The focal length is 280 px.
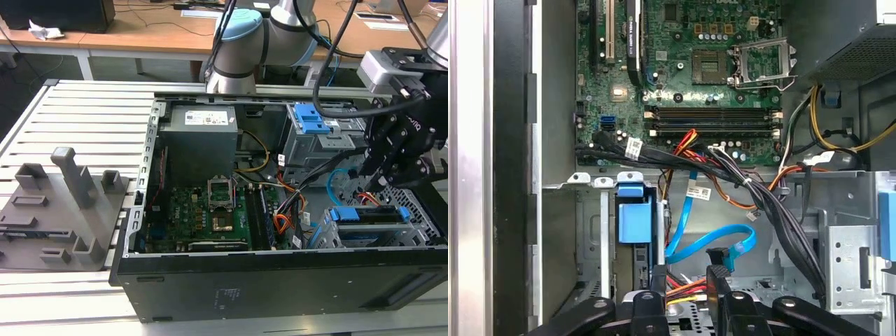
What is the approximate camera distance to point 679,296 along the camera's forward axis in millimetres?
192

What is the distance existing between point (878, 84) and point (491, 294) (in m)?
0.425

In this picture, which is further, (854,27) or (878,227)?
(854,27)

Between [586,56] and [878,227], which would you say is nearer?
[878,227]

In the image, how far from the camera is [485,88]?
340 millimetres

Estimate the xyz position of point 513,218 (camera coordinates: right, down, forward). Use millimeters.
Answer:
(-96, 29, 167)

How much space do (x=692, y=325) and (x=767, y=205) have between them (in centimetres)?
13.0

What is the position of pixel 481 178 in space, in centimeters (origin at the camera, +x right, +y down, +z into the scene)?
(-23.2, 0.9, 33.7)

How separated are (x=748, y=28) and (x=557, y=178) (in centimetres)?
27.9

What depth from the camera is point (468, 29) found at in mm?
339

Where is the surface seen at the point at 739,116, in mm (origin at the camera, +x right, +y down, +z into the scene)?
(81, -65, 325)

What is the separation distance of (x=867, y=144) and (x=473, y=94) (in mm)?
459

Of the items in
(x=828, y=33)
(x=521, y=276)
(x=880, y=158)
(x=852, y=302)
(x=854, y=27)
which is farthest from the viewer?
(x=880, y=158)

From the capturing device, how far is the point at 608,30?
0.316 m

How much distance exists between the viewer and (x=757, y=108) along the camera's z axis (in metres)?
0.328

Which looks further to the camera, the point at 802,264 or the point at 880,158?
the point at 880,158

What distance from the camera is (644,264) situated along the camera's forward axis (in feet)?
0.630

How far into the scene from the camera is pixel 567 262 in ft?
0.956

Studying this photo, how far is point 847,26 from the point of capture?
0.749 ft

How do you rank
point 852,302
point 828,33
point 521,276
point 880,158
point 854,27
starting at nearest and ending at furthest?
1. point 521,276
2. point 852,302
3. point 854,27
4. point 828,33
5. point 880,158

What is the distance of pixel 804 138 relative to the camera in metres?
0.346

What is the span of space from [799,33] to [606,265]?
12.18 inches

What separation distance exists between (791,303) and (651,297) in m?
0.056
